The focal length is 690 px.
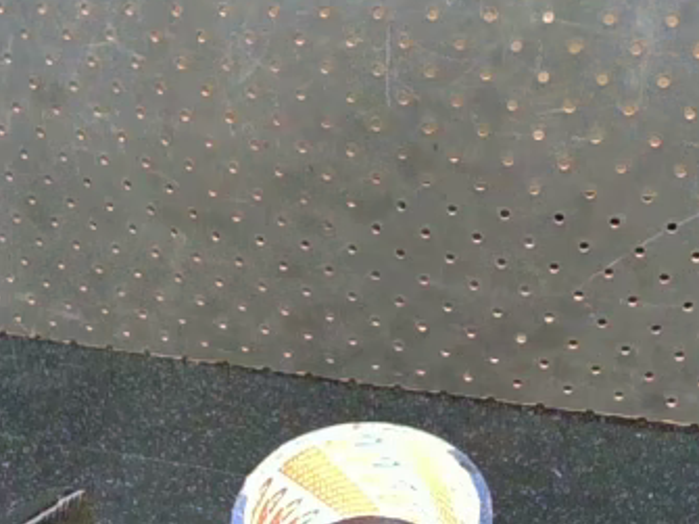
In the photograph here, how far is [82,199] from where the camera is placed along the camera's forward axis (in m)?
0.40

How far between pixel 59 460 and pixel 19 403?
6.0cm

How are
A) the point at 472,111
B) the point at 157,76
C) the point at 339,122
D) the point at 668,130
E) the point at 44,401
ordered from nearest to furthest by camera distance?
the point at 668,130 → the point at 472,111 → the point at 339,122 → the point at 157,76 → the point at 44,401

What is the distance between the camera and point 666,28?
283 millimetres

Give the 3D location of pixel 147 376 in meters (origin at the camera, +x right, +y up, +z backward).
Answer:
(-0.116, -0.067, -0.405)

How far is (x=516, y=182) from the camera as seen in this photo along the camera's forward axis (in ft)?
1.06

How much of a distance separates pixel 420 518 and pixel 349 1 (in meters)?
0.23

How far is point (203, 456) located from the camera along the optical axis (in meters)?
0.34

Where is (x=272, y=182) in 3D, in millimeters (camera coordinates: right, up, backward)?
(-39, 41, -363)

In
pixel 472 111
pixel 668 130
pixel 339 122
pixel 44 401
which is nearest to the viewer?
pixel 668 130

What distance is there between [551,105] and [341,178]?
10.9cm

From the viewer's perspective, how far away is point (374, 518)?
0.29 m

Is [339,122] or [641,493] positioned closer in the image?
[641,493]

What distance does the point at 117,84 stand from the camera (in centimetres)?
37.3

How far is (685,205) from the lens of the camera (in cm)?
30.2

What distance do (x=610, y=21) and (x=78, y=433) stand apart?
0.33 metres

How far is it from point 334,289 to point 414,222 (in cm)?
5.9

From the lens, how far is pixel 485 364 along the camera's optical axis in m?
0.36

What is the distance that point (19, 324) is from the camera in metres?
0.45

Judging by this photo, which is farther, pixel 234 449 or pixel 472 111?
pixel 234 449

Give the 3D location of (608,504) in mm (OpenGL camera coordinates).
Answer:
(116, -109, -294)

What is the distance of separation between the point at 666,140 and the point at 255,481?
22.6 cm

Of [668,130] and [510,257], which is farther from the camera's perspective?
[510,257]
